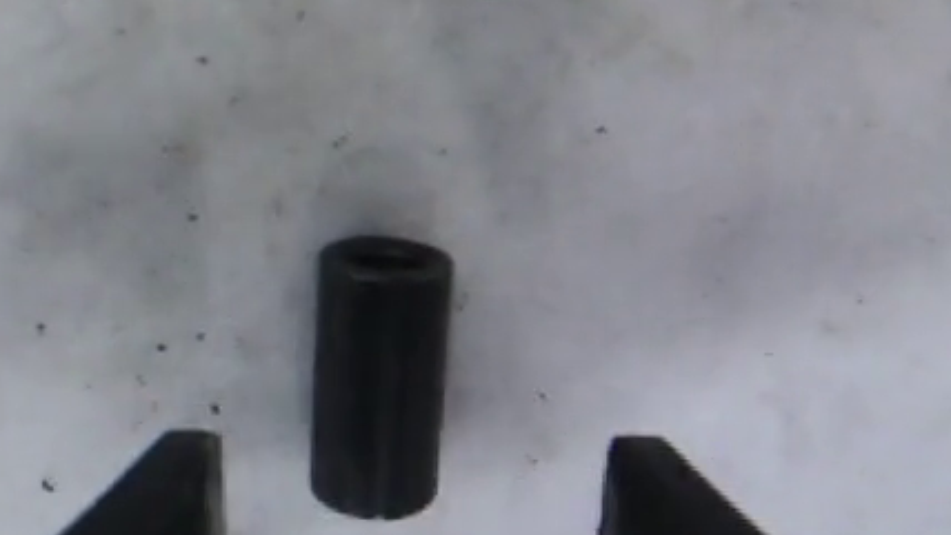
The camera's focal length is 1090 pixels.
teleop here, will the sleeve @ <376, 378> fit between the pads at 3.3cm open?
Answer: yes
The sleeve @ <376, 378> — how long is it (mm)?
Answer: 38mm
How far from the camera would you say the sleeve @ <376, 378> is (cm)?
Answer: 14.2cm
